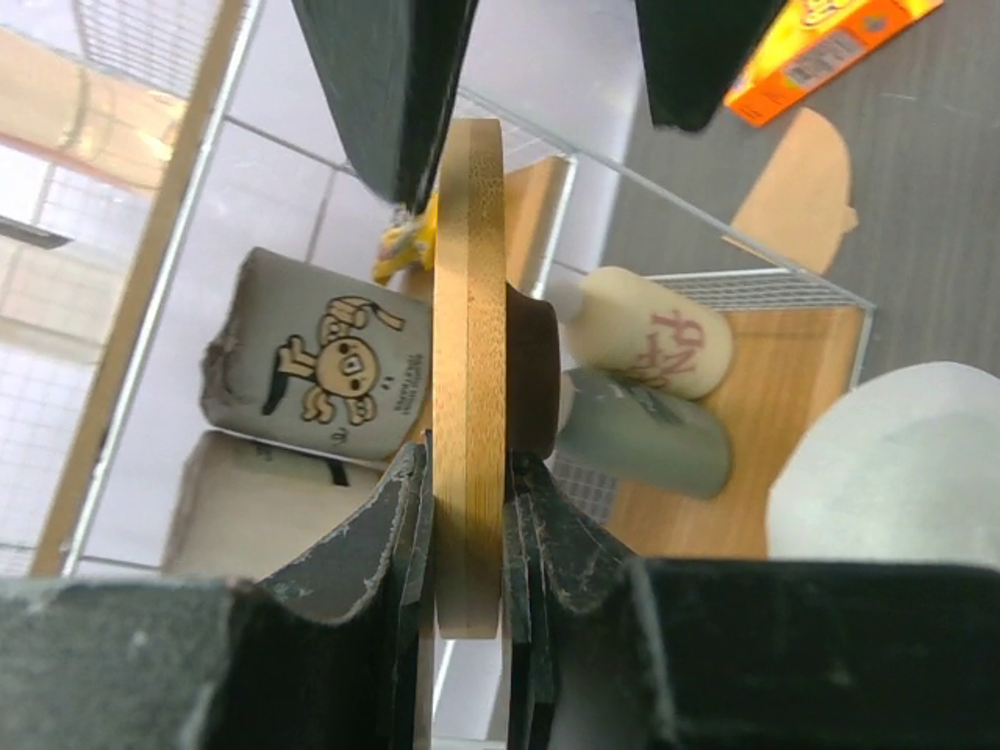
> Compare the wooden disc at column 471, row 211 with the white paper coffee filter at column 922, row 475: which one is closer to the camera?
The wooden disc is nearer.
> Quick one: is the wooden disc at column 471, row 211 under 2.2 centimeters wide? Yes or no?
yes
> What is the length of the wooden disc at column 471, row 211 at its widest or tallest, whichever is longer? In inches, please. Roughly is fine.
It's about 4 inches long.
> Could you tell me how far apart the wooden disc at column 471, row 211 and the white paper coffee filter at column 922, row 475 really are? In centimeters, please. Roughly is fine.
About 18 centimeters apart.
